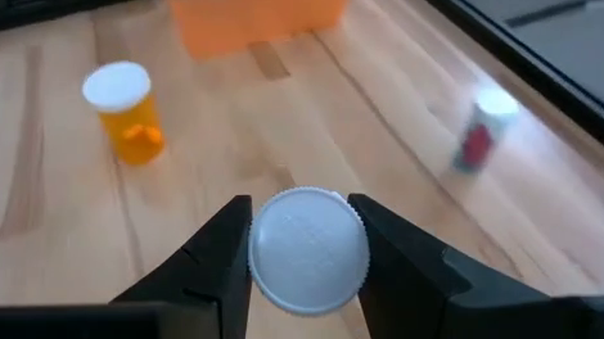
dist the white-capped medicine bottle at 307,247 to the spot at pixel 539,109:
335 mm
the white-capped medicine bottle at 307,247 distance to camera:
84 mm
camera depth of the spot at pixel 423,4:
449 mm
